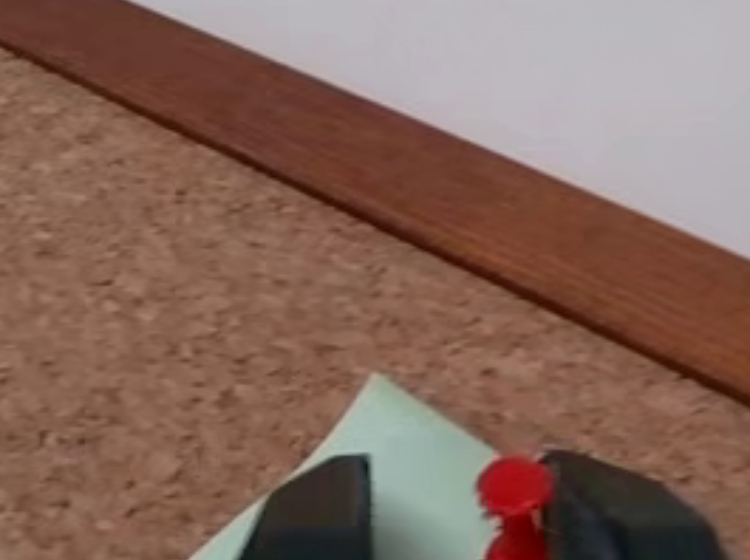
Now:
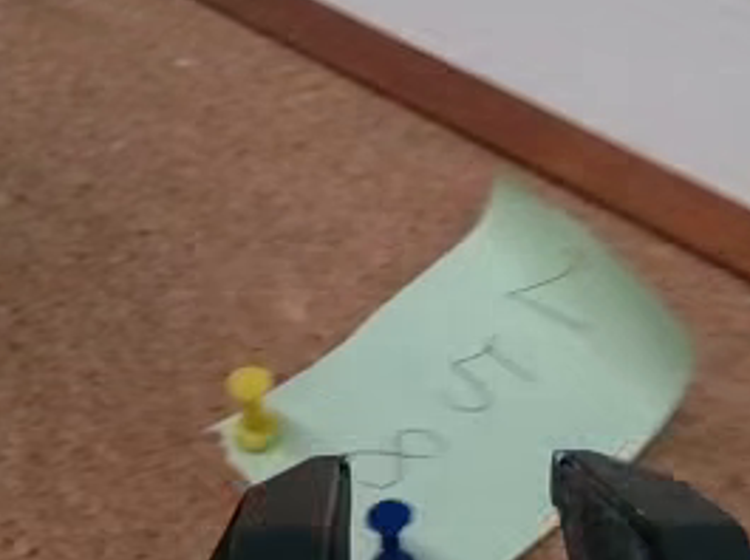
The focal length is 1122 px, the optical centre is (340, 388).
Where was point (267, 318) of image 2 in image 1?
out of view
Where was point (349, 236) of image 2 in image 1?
[114, 424]
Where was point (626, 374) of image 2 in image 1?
out of view
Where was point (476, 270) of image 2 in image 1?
hidden
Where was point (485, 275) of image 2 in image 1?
hidden
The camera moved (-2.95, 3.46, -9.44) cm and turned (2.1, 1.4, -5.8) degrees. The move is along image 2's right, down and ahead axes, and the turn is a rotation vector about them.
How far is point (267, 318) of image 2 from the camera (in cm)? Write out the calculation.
In image 1: out of view, so can't triangulate
Depth ≈ 19.9 cm
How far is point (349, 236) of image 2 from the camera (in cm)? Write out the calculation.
In image 1: (114, 424)
Lens distortion: small
With the camera's turn undone = (114, 424) rotated by (-2.1, -1.4, 5.8) degrees = (80, 441)
Shift in x = 80 - 349 = -269 px
Pixels from centre = 80 - 340 = -260 px
Depth = (focal length * move right - pixels from centre * move ahead) / shift = (1122 * (-2.95) - (-260) * (-9.44)) / (-269) = (-3309.9 - 2454.4) / (-269) = -5764.3 / (-269) = 21.4 cm
